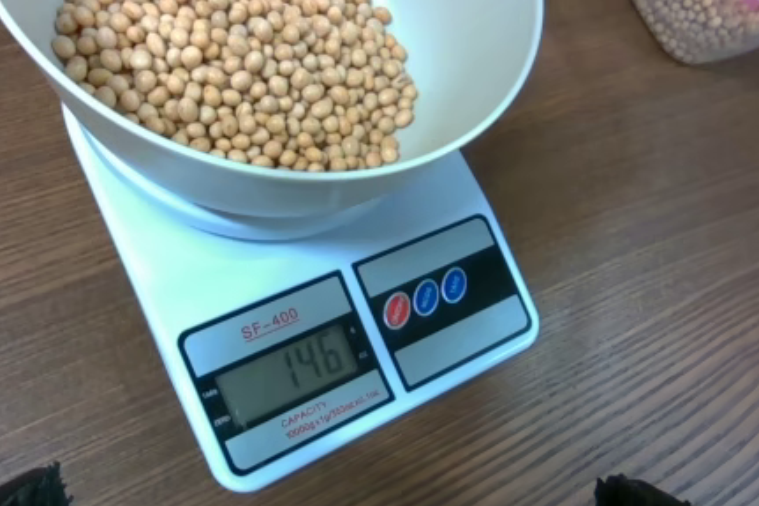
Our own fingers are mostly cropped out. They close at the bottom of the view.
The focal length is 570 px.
How far ahead of the fingertips is the smooth white bowl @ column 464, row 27, measured along the gripper's pointing direction? Measure in mm.

Approx. 166 mm.

How far does the display sit to either side of the jaws? Measure in mm.

13 mm left.

Calculate the end-effector-frame translation, excluding approach, that aligns the gripper with the smooth white bowl. Measure in mm.

44 mm right, 70 mm up.

How much do the fingers need to go left or right to get in line with the scale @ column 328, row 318? Measure in mm.

7 mm left.

Let me know the depth of the display. Measure in mm.

Approx. 219 mm.

